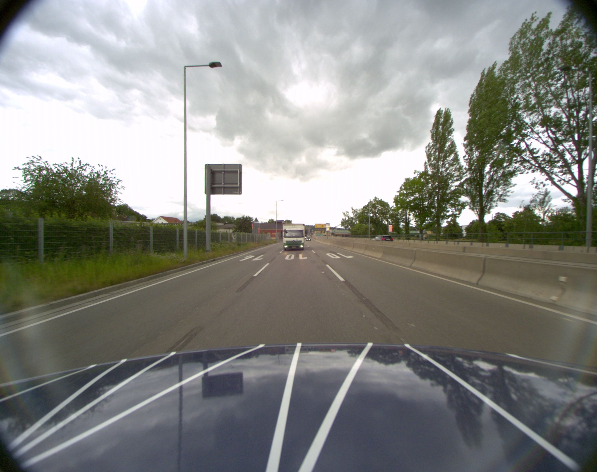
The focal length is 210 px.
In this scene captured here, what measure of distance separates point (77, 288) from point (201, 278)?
3.55 meters

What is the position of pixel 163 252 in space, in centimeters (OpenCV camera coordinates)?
(-969, 97, 1492)

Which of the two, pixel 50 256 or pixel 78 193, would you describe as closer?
pixel 50 256

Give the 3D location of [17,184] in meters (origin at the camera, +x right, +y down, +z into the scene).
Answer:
(-31.41, -6.02, 23.31)

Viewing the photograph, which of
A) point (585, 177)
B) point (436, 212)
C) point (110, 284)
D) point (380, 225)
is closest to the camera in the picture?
point (110, 284)

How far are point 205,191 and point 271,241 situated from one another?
2762 centimetres

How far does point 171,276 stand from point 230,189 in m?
9.83

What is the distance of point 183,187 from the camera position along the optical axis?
11821 millimetres

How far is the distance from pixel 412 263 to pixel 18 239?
1512cm

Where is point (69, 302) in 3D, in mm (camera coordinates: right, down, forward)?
(-5866, 1637, 5338)

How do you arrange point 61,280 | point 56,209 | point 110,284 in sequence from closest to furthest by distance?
1. point 61,280
2. point 110,284
3. point 56,209

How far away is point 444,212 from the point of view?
3116 cm

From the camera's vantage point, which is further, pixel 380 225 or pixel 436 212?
pixel 380 225

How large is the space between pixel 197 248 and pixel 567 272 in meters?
18.8

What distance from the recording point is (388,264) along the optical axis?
1092cm

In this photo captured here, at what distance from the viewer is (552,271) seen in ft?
14.3

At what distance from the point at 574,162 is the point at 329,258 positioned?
2106 centimetres

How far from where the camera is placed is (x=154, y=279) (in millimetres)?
8189

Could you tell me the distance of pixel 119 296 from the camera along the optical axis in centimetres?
630

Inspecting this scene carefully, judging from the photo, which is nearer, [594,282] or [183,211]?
[594,282]

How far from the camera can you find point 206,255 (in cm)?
1633

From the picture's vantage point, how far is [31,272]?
605cm

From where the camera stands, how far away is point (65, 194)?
2461 centimetres
